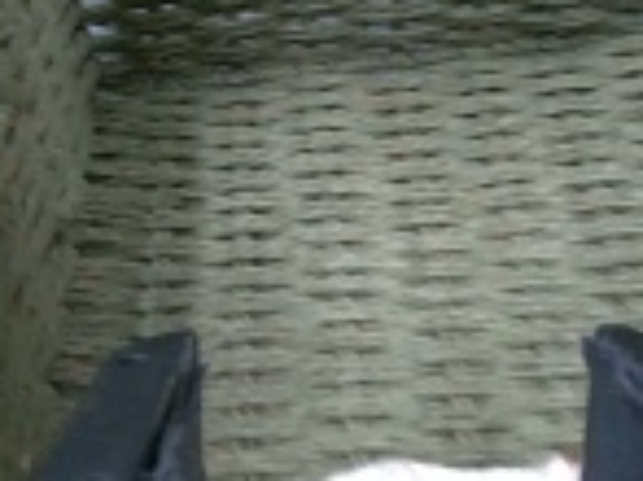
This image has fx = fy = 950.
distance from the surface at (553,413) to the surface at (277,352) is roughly 0.075 m
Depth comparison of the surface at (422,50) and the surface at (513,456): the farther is the surface at (422,50).
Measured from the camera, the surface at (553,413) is 0.241 m away.
